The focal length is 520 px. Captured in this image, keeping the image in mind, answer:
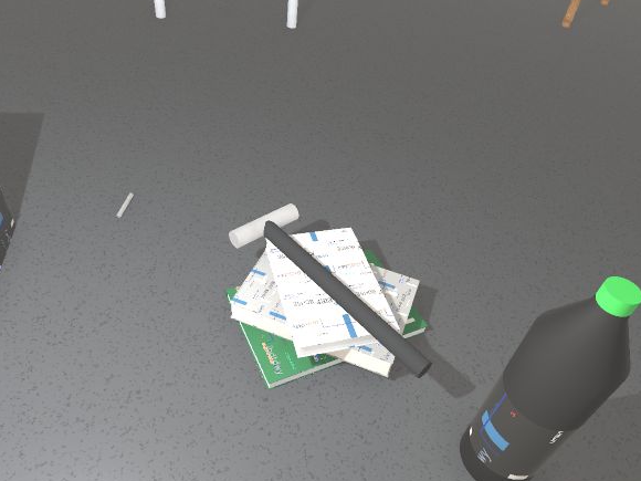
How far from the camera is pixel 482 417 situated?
573 millimetres

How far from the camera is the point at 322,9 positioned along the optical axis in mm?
1672

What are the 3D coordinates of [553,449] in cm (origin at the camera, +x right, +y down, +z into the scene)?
(23.7, 21.3, 52.5)

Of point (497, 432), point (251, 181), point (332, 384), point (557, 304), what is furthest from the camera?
point (251, 181)

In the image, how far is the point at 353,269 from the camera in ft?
2.43

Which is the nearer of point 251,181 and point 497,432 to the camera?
point 497,432

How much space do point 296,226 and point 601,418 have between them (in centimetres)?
53.7

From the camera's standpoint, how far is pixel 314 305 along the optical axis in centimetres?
68.5

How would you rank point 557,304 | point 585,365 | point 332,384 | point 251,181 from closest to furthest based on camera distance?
point 585,365 → point 332,384 → point 557,304 → point 251,181

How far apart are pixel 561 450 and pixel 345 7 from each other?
4.902ft

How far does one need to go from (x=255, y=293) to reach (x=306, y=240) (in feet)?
0.38

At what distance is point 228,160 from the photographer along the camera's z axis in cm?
102.3

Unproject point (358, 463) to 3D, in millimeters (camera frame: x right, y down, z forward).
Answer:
(45, 265, 609)

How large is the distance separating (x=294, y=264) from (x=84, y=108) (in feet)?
2.23

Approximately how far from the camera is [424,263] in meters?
0.87

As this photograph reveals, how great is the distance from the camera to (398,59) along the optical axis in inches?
57.16

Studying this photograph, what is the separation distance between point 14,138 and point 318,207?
0.61 m

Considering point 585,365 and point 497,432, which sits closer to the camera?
point 585,365

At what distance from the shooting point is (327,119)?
117.5 centimetres

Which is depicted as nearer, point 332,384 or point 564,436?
point 564,436

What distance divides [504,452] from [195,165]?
0.73m

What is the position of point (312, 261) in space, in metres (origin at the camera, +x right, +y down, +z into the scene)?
(-0.012, 0.029, 0.708)

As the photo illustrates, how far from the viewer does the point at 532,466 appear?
1.803ft
